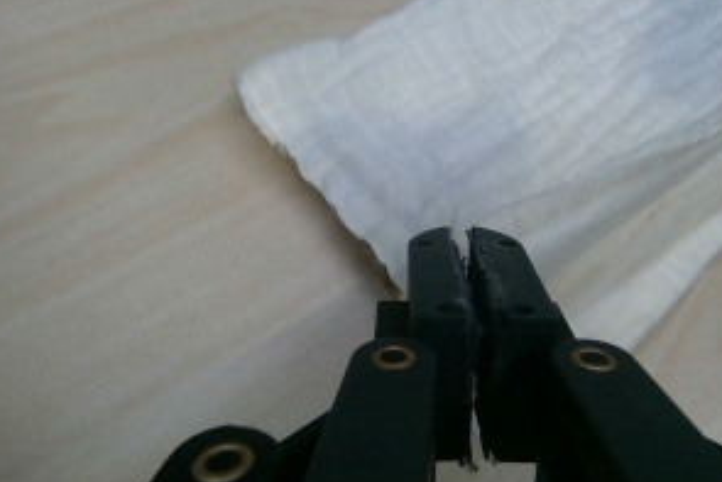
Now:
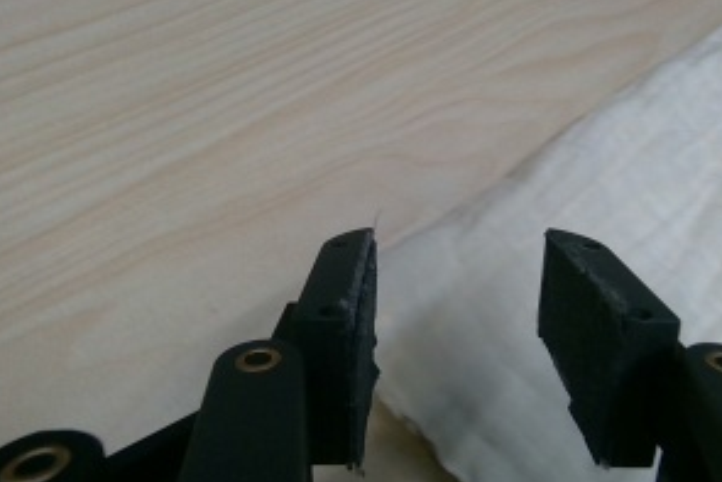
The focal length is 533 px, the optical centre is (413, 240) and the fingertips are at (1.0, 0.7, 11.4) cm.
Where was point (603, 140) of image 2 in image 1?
out of view
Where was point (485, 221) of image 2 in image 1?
[364, 30]
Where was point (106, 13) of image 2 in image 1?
out of view
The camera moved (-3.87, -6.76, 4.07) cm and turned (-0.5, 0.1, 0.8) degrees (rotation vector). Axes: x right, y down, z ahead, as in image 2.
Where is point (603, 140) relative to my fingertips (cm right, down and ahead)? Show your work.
Same point in image 1: out of view, so can't triangulate
Depth: about 17.5 cm
Right of the camera = (x - centre x) * depth / focal length = (603 - 413) * 17.5 / 533 = 6.2 cm
Down from the camera = (y - centre y) * depth / focal length = (140 - 240) * 17.5 / 533 = -3.3 cm
Offset = (right, down, depth) - fingertips = (6.2, -3.3, 17.5) - (1.0, 0.7, 11.4) = (5.2, -4.0, 6.1) cm
Between the fingers? no
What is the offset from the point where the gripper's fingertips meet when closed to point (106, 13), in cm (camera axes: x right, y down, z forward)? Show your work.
Same point in image 1: out of view, so can't triangulate
Depth: about 19.4 cm
Right of the camera: about -11.3 cm
Down from the camera: about -8.4 cm
Offset = (right, down, depth) - fingertips = (-11.3, -8.4, 19.4) - (1.0, 0.7, 11.4) = (-12.3, -9.1, 8.0) cm
Between the fingers? no
